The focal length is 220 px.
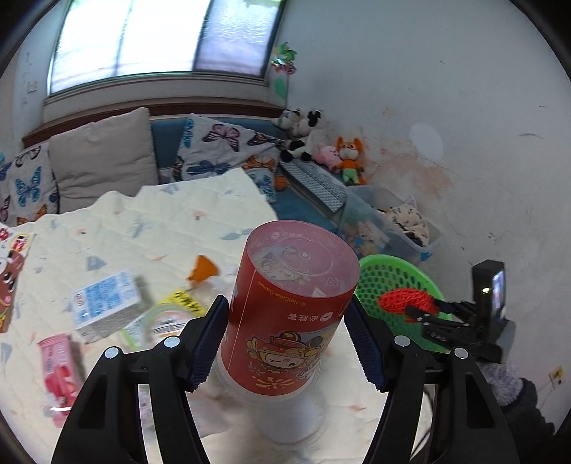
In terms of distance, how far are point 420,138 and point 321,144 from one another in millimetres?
596

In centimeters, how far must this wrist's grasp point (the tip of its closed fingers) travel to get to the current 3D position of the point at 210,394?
18.1

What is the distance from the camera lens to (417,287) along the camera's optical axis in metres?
0.466

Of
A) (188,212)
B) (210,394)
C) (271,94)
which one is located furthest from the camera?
(271,94)

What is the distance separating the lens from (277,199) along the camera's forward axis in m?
1.197

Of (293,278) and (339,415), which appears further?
(339,415)

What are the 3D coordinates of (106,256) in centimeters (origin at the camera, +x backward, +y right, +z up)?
(-29.8, -32.1, -2.4)

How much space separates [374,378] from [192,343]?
2.81 inches

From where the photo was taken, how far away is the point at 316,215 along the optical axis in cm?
116.4

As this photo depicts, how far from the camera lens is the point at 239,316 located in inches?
3.98

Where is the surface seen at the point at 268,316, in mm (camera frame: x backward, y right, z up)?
(-89, -7, -31)

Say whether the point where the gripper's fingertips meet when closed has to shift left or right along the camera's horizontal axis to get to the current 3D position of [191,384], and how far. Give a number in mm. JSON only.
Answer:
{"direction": "left", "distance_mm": 32}

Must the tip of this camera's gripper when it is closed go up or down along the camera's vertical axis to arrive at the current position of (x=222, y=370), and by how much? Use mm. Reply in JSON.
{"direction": "down", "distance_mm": 58}

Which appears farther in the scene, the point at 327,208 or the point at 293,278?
the point at 327,208

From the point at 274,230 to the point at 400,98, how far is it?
117.3 centimetres

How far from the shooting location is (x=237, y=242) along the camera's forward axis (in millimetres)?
411

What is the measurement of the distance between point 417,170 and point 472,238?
420mm

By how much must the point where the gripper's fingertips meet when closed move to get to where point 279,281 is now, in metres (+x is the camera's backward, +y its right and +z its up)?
(0.047, -0.002, 0.020)

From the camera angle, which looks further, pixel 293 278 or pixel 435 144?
pixel 435 144

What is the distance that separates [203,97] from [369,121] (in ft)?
4.246

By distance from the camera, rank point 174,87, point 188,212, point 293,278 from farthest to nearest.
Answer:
point 174,87 > point 188,212 > point 293,278

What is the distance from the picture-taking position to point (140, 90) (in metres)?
1.119

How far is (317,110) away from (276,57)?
19.06 inches

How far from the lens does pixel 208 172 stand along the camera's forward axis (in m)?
1.060

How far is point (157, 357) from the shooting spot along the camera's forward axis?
6.1 cm

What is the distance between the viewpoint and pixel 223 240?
16.04 inches

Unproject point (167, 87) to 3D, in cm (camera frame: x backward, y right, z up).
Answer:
(-123.5, -93.1, 123.8)
